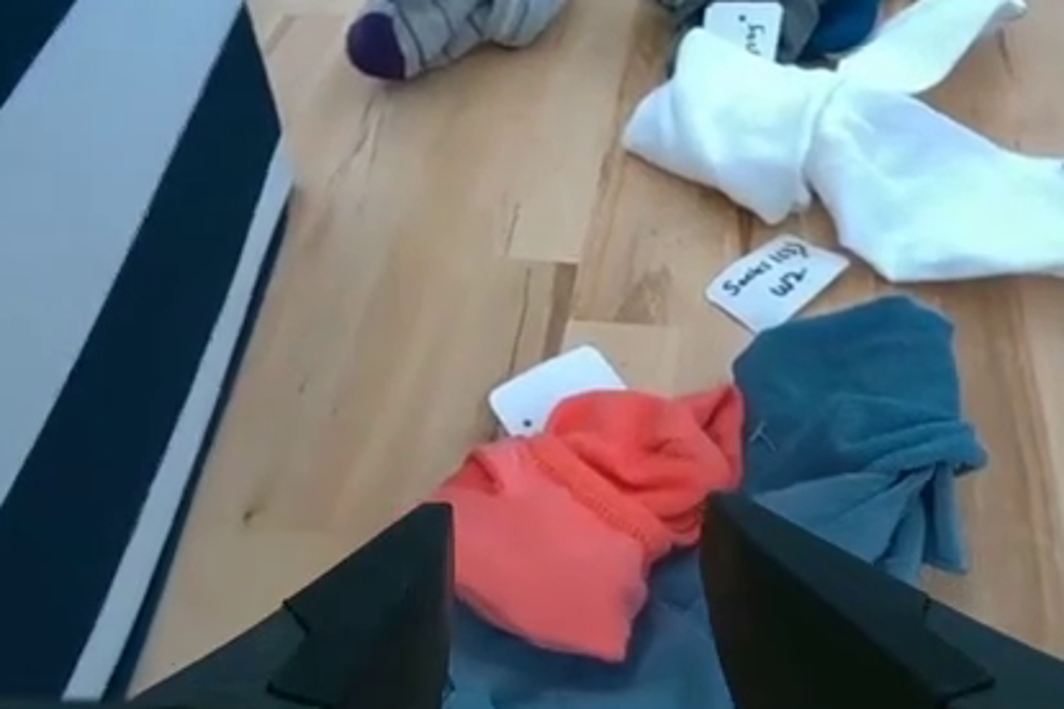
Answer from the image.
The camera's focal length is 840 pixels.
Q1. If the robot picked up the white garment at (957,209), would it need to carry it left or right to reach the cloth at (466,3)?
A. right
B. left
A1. B. left

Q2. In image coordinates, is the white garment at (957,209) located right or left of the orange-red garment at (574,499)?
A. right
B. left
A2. A. right

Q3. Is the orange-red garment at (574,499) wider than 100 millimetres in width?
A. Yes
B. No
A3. B. No

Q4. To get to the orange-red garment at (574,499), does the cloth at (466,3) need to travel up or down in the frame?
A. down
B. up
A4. A. down

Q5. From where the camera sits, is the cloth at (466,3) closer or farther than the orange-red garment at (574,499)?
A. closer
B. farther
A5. B. farther

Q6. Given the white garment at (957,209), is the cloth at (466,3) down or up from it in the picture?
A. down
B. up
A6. B. up

